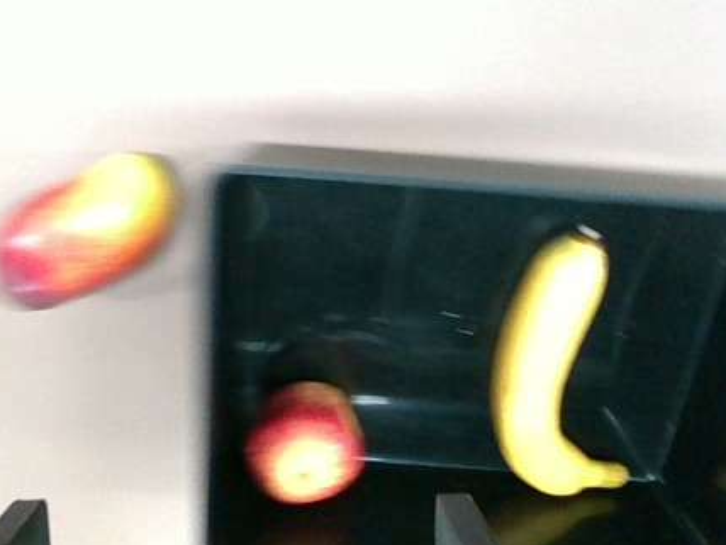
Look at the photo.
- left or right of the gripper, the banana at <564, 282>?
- Right
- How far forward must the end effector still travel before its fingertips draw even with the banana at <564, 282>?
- 21.7 cm
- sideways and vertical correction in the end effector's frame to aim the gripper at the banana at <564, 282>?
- Right by 16.8 cm / up by 3.3 cm
